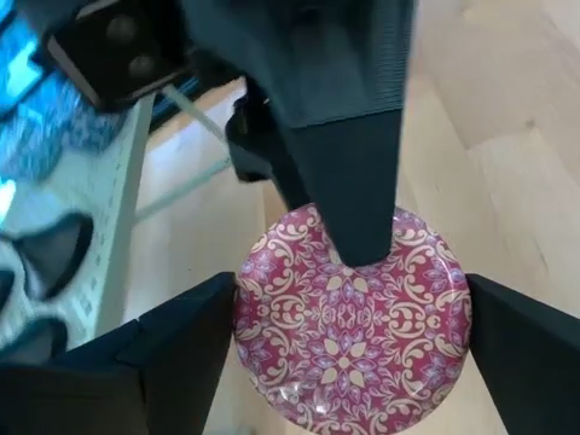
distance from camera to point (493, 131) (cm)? 28.2 cm
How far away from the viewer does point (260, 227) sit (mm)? 386 mm
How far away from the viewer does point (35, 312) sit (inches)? 10.9 in
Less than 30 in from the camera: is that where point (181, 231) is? yes
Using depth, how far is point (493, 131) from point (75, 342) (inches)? 12.2 in
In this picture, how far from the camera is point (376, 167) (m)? 0.092 m
